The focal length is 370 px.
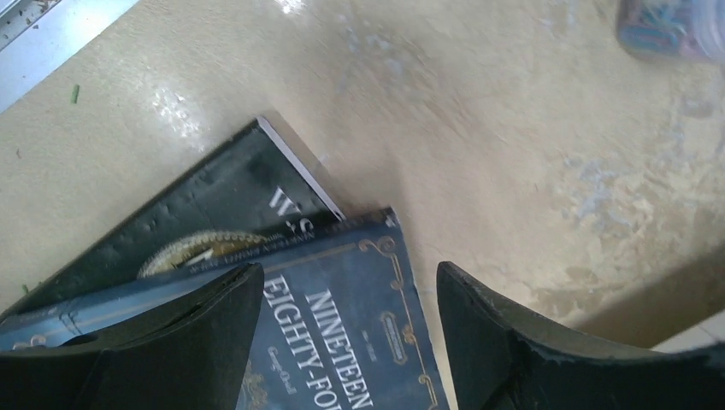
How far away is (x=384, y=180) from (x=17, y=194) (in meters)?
0.19

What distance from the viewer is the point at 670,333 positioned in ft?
0.95

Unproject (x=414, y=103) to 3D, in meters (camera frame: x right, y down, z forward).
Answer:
(0.024, -0.054, 0.189)

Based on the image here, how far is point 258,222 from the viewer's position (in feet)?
0.62

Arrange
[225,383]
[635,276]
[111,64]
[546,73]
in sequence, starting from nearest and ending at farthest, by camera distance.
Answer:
[225,383] < [111,64] < [546,73] < [635,276]

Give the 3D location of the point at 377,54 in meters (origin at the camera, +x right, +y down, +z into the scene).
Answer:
(0.005, -0.075, 0.178)

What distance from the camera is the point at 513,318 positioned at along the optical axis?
87 millimetres

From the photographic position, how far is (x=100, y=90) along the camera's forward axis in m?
0.17

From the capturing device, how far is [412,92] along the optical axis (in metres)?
0.19

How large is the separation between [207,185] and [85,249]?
0.09 meters

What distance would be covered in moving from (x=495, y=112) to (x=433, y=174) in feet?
0.15

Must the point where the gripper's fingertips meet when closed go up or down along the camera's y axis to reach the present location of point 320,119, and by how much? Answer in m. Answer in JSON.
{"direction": "up", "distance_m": 0.070}

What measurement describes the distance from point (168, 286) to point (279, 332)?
0.06 metres

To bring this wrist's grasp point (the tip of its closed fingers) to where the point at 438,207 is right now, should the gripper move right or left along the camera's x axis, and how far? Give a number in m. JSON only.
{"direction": "right", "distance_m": 0.049}

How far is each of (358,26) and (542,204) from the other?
0.15 meters

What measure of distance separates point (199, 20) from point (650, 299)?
0.34 metres

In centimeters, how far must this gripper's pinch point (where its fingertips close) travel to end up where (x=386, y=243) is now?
3.8

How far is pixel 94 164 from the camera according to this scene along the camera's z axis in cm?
18.3

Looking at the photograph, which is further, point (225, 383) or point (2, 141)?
point (2, 141)

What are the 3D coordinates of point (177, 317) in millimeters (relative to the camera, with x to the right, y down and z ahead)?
(-46, 26, 87)

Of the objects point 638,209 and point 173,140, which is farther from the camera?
point 638,209

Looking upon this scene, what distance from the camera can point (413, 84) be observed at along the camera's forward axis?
0.18m

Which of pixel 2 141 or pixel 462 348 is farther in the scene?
pixel 2 141

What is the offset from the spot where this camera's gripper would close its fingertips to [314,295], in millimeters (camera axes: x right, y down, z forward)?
(-20, 20, 41)

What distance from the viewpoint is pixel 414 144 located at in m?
0.20

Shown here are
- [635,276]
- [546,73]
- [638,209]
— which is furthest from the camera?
[635,276]

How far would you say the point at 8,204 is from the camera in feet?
0.61
